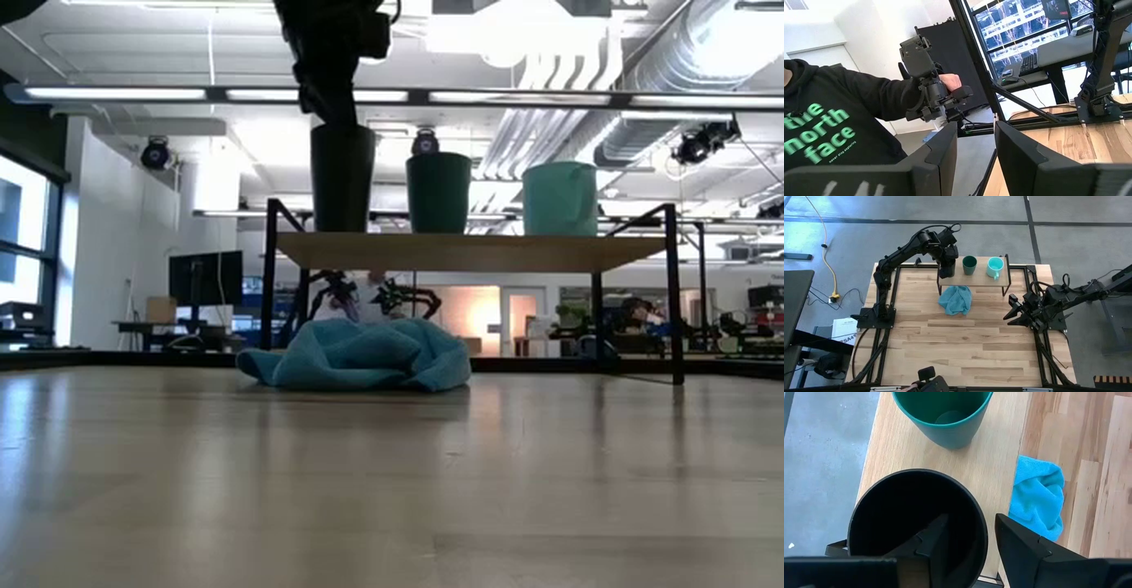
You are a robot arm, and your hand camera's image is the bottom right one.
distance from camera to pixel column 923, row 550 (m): 0.062
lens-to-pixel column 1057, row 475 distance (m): 0.335
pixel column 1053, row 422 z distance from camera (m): 0.369
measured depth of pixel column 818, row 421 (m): 1.148
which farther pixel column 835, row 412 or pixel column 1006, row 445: pixel column 835, row 412
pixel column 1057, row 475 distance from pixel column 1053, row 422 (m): 0.121
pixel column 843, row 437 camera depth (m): 1.135
